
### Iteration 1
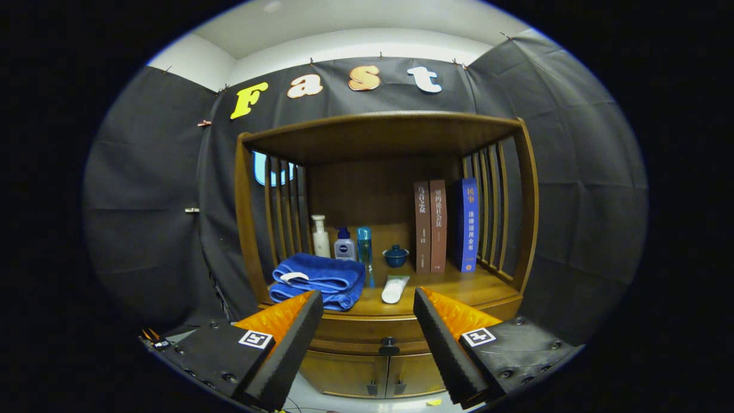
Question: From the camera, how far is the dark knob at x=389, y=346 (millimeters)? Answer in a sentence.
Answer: It's roughly 262 mm from the lens.


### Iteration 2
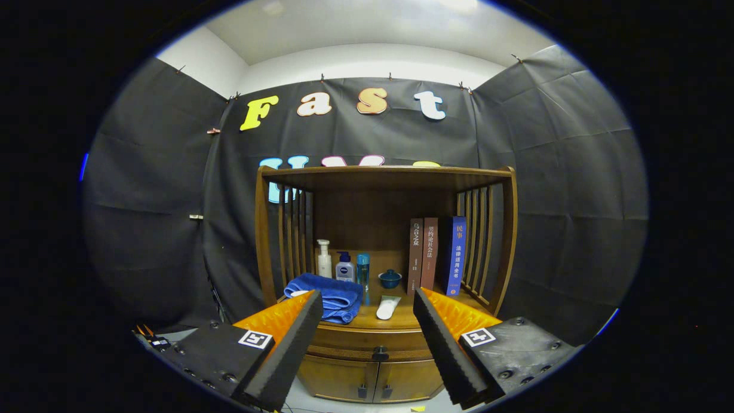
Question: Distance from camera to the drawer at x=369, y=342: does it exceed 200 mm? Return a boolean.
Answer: true

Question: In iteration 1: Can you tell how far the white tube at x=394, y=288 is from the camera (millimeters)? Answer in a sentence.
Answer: Its depth is about 379 mm.

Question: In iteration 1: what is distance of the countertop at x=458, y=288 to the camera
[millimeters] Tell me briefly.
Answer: Approximately 349 mm.

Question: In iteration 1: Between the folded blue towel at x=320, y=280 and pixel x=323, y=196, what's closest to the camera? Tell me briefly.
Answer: The folded blue towel at x=320, y=280, I think.

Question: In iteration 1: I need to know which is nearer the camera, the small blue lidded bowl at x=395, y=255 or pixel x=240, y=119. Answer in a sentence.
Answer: The small blue lidded bowl at x=395, y=255 is in front.

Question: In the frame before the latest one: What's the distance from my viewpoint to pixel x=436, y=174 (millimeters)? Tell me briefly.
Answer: Depth: 606 mm.

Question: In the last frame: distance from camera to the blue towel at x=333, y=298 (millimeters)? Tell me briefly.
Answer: 402 mm from the camera.

